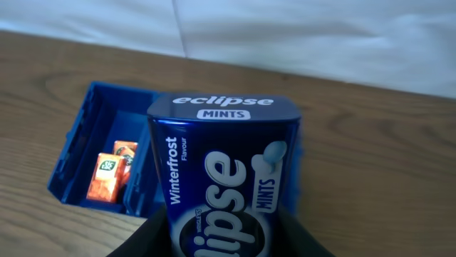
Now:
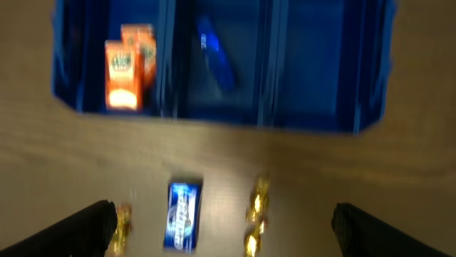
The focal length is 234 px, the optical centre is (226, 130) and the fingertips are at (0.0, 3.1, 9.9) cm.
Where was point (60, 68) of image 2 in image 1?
[60, 168]
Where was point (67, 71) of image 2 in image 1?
[64, 171]
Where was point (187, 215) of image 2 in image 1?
out of view
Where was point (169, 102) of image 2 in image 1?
[133, 202]
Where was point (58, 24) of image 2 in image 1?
[70, 138]
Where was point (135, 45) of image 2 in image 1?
[121, 156]
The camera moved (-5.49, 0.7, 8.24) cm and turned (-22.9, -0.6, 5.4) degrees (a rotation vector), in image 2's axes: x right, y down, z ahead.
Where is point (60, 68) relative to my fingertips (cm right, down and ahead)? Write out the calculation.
In image 1: (60, 168)
Lens distortion: small, but the shift is too small to rely on once the turn is undone
Depth ≈ 20.8 cm
Right of the camera ≈ -15.0 cm
Down from the camera ≈ -5.6 cm
Offset = (right, down, depth) - fingertips = (-15.0, -5.6, 20.8) - (0.0, 3.1, 9.9) = (-15.0, -8.7, 10.9) cm
Would closing now pinch that exact spot? no
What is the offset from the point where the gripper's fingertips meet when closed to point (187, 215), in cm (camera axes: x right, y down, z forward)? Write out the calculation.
In image 1: out of view, so can't triangulate
Depth ≈ 26.4 cm
Right of the camera = (x - centre x) * depth / focal length = (187 - 226) * 26.4 / 234 = -4.4 cm
Down from the camera = (y - centre y) * depth / focal length = (215 - 130) * 26.4 / 234 = 9.6 cm
Offset = (right, down, depth) - fingertips = (-4.4, 9.6, 26.4) - (0.0, 3.1, 9.9) = (-4.4, 6.5, 16.5) cm
Would closing now pinch that exact spot? no
